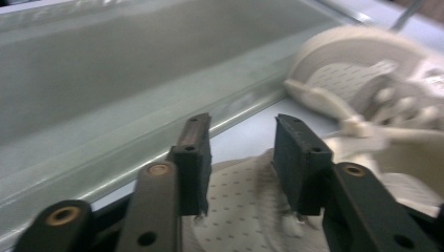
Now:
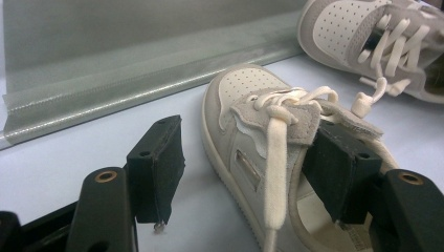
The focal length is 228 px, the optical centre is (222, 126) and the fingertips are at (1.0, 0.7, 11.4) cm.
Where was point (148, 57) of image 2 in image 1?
[122, 121]
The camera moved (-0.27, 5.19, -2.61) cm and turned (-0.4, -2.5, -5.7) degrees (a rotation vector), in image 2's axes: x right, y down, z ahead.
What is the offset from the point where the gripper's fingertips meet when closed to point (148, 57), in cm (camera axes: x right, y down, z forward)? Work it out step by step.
Same point in image 1: (122, 121)
Lens distortion: small
Without the rotation = (122, 121) rotated by (0.4, 2.5, 5.7) degrees = (135, 110)
Disparity in y = 110 - 57 = 53 px
Pixels from centre = 110 - 126 = -16 px
Depth = (focal length * move down - pixels from centre * move ahead) / disparity = (228 * 5.19 - (-16) * (-2.61)) / 53 = (1183.32 - 41.76) / 53 = 1141.56 / 53 = 21.5 cm
Right of the camera = (x - centre x) * depth / focal length = (148 - 222) * 21.5 / 228 = -7.0 cm
Down from the camera = (y - centre y) * depth / focal length = (57 - 126) * 21.5 / 228 = -6.5 cm
From the fingertips = (right, down, depth) - fingertips = (-7.0, -6.5, 21.5) - (1.0, 0.7, 11.4) = (-8.0, -7.2, 10.1) cm
Between the fingers? no
